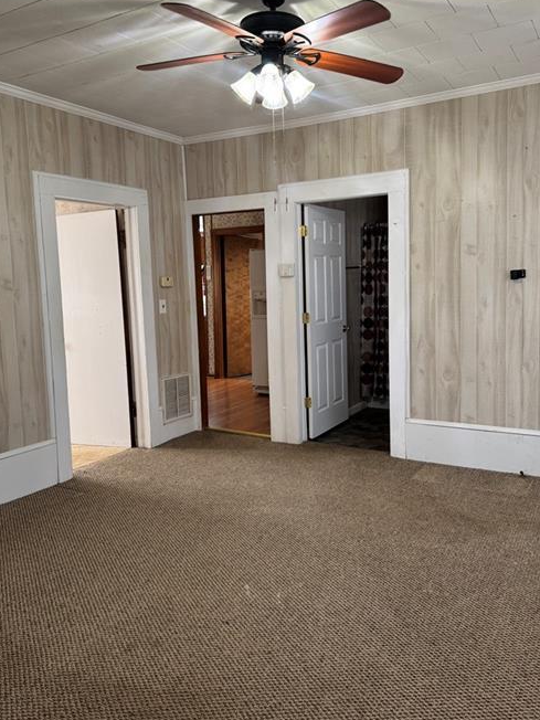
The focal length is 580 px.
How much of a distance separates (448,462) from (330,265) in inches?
80.3

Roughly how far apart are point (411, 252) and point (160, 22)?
2.37 meters

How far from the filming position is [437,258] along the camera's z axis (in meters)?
4.22

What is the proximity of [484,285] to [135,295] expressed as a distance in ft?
9.08

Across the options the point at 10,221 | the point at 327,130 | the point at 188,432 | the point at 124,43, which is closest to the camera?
the point at 124,43

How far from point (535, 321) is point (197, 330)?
2940 millimetres

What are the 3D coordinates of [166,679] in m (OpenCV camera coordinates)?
(-0.37, 1.15, 2.15)

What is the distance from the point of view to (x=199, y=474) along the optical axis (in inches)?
171

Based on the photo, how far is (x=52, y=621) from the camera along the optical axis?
253 cm

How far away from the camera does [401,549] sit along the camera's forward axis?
3084mm

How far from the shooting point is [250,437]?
17.4 feet

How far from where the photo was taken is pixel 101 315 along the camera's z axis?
4985 millimetres

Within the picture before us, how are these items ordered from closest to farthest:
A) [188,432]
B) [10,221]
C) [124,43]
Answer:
[124,43]
[10,221]
[188,432]

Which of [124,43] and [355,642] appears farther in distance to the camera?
[124,43]

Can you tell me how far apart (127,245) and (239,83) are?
8.16ft

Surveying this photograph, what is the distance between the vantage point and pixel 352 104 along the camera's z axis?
4.20 meters

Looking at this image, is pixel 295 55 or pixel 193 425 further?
pixel 193 425

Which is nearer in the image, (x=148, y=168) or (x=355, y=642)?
(x=355, y=642)

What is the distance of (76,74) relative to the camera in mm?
3497

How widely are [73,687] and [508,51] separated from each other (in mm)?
3804

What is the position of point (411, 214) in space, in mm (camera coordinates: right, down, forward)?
(1056, -1085, 4278)

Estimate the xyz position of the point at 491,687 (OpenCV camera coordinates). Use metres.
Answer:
(0.77, 1.14, 2.06)

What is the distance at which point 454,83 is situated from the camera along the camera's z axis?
12.5 feet
